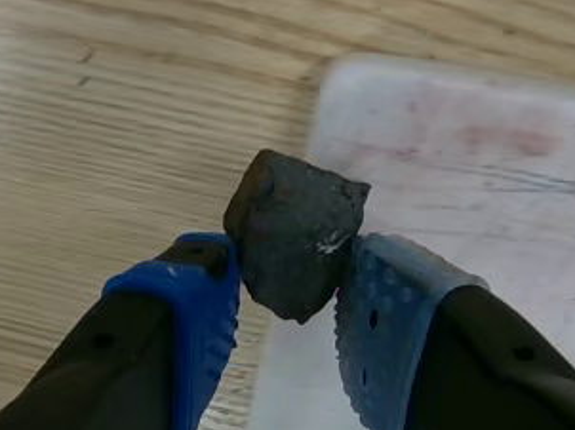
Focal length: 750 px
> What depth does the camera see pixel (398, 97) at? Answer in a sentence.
Pixel (398, 97) lies at roughly 4.4 inches from the camera.
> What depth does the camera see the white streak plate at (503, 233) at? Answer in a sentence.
The white streak plate at (503, 233) lies at roughly 4.7 inches from the camera.
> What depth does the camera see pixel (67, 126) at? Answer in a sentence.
Pixel (67, 126) lies at roughly 5.1 inches from the camera.
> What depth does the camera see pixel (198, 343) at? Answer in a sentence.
Pixel (198, 343) lies at roughly 4.8 inches from the camera.
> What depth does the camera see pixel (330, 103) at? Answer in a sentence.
Pixel (330, 103) lies at roughly 4.5 inches from the camera.
